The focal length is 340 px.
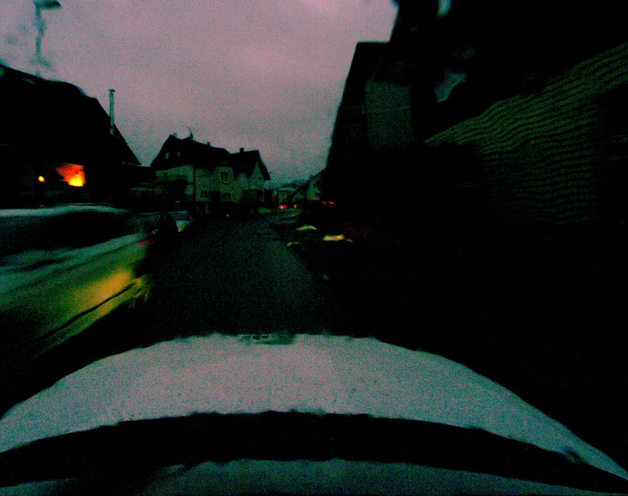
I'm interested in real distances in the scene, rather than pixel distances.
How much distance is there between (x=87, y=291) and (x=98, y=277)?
0.24 m

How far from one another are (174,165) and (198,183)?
4.66m

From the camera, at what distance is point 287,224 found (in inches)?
1042

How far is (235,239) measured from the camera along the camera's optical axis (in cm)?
1622

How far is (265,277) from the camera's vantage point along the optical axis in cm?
761

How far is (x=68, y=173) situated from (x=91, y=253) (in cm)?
1964

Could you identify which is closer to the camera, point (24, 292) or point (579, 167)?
point (24, 292)

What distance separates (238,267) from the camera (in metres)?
8.76

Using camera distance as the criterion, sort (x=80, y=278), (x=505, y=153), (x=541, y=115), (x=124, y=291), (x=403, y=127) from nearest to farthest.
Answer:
(x=80, y=278) < (x=124, y=291) < (x=541, y=115) < (x=505, y=153) < (x=403, y=127)

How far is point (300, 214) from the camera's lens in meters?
29.8

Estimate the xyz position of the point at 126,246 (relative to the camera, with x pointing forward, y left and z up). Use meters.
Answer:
(4.33, 2.54, 0.00)

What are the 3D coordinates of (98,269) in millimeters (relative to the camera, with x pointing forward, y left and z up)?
(3561, 2414, -258)

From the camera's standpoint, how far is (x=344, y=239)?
1380 centimetres

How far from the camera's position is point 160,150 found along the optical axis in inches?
1783

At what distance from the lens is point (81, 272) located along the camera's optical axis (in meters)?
3.27

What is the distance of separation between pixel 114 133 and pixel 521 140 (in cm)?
1954

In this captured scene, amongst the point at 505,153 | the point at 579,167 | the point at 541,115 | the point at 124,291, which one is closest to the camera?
the point at 124,291

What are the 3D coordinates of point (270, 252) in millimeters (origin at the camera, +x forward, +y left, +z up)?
(11788, 1548, -134)

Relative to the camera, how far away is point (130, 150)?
59.2ft

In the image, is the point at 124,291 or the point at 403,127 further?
the point at 403,127

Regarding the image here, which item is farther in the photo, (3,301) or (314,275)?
(314,275)

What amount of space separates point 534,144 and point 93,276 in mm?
8199

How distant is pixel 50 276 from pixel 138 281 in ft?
5.65
